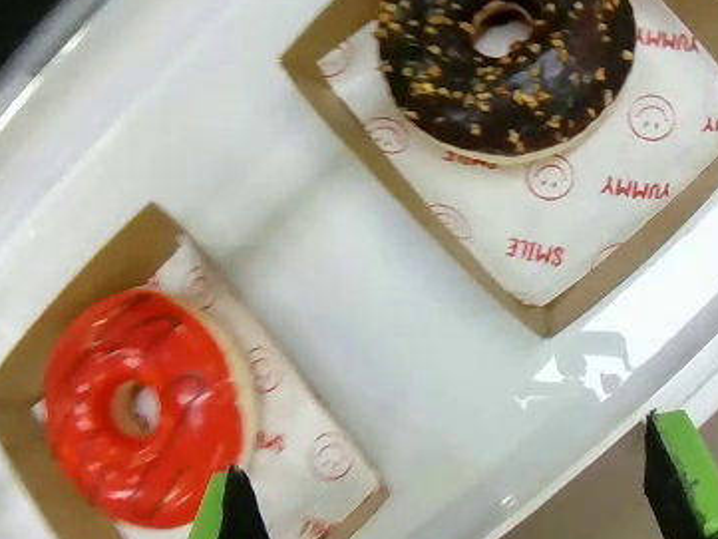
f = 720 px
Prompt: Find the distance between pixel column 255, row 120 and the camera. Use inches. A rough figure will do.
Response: 11 inches

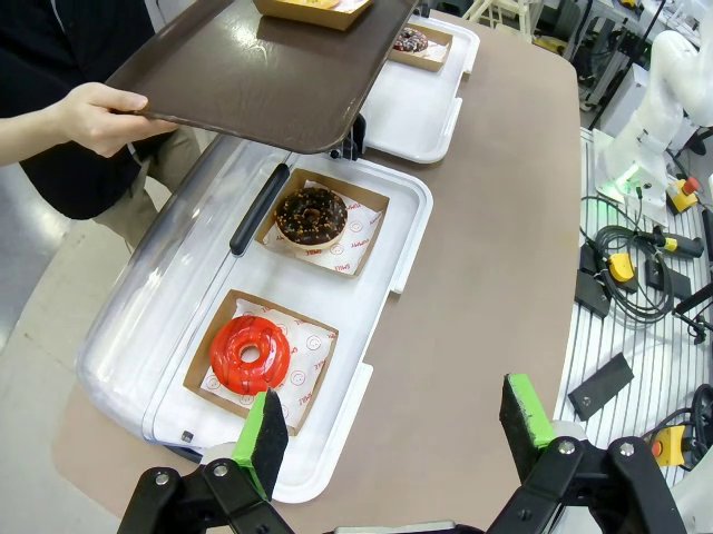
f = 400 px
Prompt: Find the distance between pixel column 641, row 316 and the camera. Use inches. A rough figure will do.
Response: 25 inches

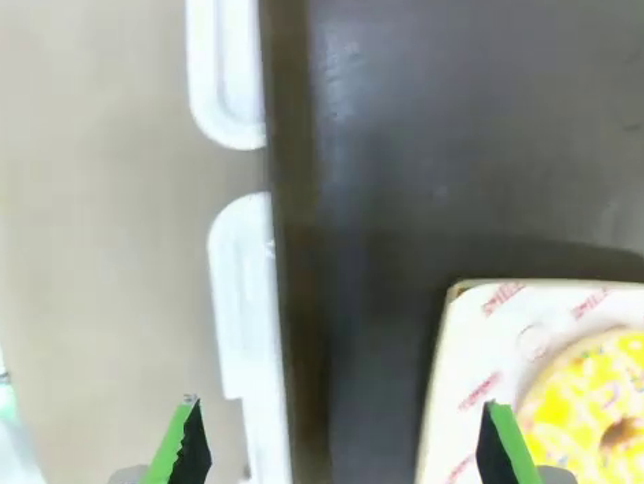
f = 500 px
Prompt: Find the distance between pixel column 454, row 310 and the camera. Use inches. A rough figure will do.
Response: 16 inches

